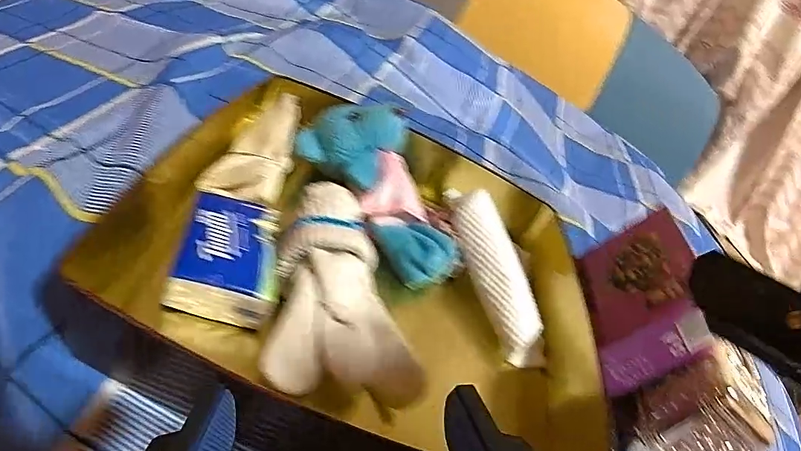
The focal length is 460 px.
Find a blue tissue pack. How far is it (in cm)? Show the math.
Pixel: (222, 272)
Edges: (180, 247), (274, 272)
Apparent span = sqrt((274 - 180)**2 + (272 - 247)**2) = 97 px
Real span ~ 5.0 cm
Depth = focal length * real span / apparent span = 460 * 5.0 / 97 = 23.7 cm
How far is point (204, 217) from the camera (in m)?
0.242
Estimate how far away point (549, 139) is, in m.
0.753
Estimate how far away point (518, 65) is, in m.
0.938
